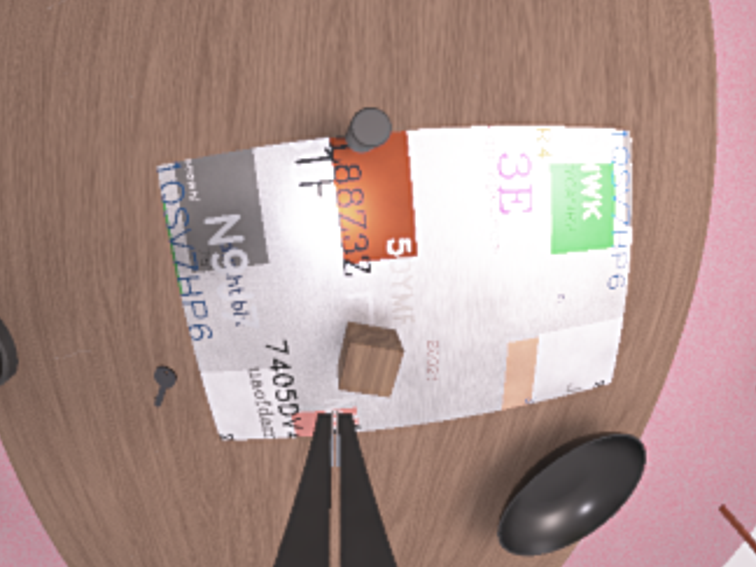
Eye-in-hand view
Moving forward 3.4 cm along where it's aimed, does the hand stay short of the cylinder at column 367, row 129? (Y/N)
Y
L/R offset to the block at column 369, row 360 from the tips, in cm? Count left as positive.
-2.5
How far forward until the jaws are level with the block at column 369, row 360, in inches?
4.2
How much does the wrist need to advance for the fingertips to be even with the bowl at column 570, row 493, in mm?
146
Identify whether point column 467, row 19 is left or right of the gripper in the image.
right
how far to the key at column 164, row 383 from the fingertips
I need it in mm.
221
